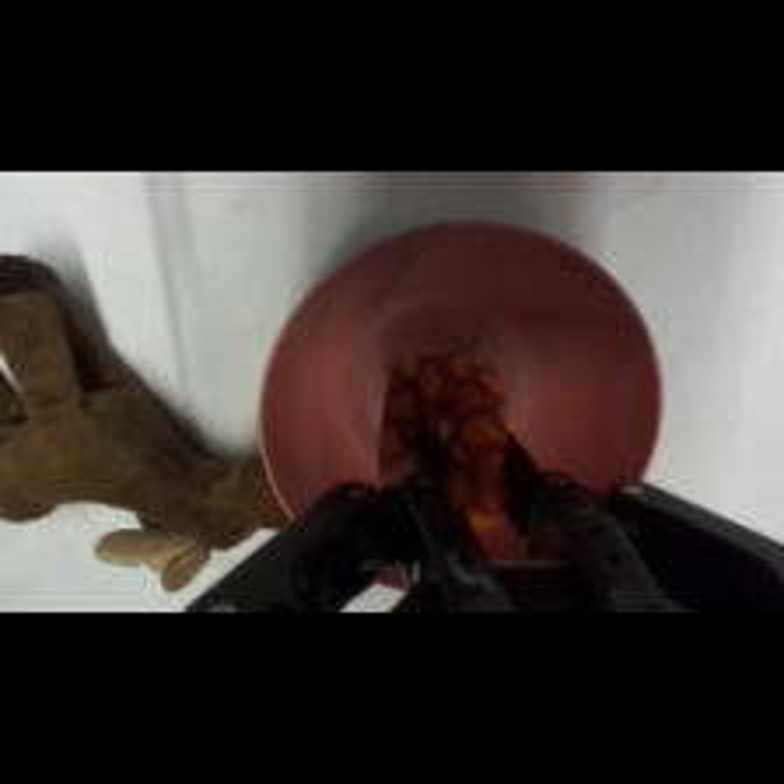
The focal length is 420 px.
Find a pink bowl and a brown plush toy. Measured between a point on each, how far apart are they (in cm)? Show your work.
Pink bowl: at (579, 351), depth ~ 20.9 cm
Brown plush toy: at (89, 446), depth ~ 20.2 cm
Offset in the image plane ~ 24.2 cm
Depth offset = 20.9 - 20.2 = 0.7 cm
Straight-line distance = sqrt(offset in the image plane**2 + depth offset**2) = sqrt(24.2**2 + 0.7**2) = 24.2 cm
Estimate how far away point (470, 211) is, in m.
0.217
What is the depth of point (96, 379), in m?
0.222
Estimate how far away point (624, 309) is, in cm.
17.2
